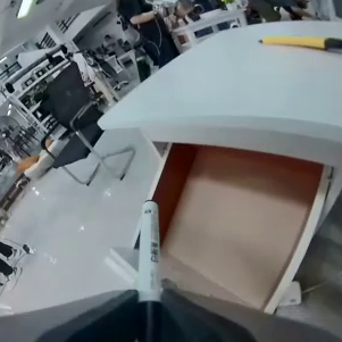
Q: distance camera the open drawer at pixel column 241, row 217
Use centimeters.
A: 33.6 cm
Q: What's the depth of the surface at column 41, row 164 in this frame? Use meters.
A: 2.498 m
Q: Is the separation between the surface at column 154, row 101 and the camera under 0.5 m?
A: yes
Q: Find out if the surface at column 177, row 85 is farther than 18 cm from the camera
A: yes
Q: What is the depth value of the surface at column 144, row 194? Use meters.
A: 1.200 m
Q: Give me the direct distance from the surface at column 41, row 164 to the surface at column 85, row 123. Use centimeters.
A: 180.8 cm
